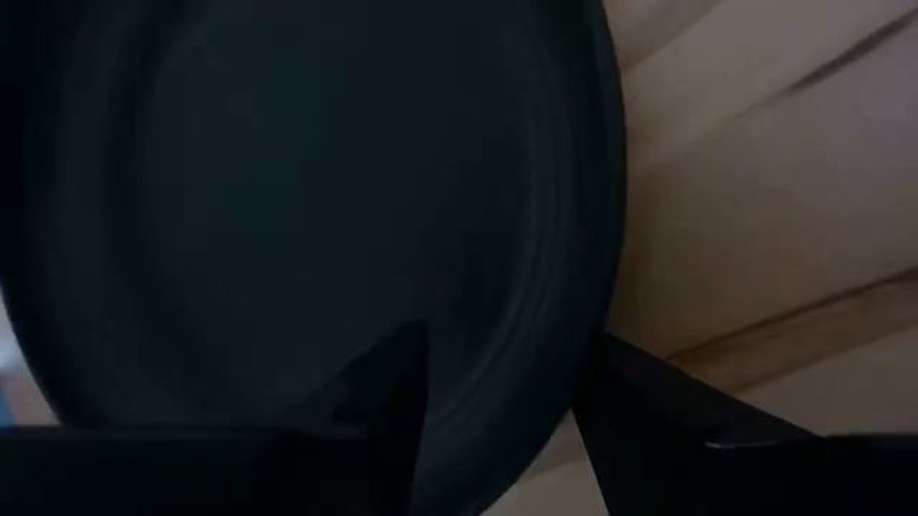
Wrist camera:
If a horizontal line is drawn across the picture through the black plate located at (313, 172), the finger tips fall below it.
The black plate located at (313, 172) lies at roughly 13 cm from the camera.
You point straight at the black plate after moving 5 cm left and 3 cm up.
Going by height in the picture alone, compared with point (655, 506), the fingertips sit higher.
